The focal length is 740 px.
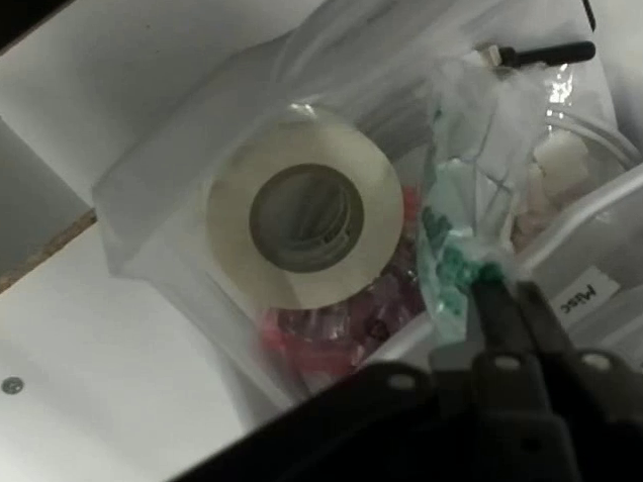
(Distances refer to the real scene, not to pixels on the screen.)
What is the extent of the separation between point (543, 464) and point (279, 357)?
0.15 m

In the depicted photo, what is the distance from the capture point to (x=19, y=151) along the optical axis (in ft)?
1.73

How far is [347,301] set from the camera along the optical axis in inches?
9.18

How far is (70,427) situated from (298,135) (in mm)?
187

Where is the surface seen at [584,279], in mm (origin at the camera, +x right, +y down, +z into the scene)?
(70, 10, 193)

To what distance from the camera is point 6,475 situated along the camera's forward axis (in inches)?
12.28

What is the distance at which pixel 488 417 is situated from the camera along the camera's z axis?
0.329 feet

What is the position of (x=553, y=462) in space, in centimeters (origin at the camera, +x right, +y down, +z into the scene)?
(2.9, 2.8, 9.0)

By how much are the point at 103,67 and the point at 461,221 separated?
434mm

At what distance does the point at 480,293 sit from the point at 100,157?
0.47 m

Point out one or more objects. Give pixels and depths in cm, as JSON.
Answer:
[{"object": "pinkish-red packet", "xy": [306, 351], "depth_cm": 23.7}]

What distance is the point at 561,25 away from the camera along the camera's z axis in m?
0.22

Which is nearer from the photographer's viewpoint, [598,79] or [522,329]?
[522,329]

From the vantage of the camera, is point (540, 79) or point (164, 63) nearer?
point (540, 79)

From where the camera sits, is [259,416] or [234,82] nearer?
[234,82]

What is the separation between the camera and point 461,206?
0.595 feet

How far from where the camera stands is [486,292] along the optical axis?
0.15 metres

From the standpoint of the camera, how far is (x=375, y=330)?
0.759 ft
